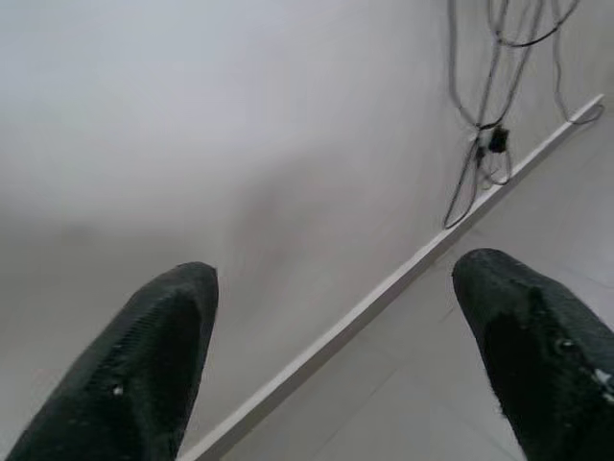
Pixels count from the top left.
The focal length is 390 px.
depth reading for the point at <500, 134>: 38 inches
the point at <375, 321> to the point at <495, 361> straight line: 35 inches
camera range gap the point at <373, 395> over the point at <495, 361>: 29 inches
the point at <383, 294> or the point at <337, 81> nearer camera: The point at <337, 81>
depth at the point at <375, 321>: 37 inches
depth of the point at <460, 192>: 39 inches
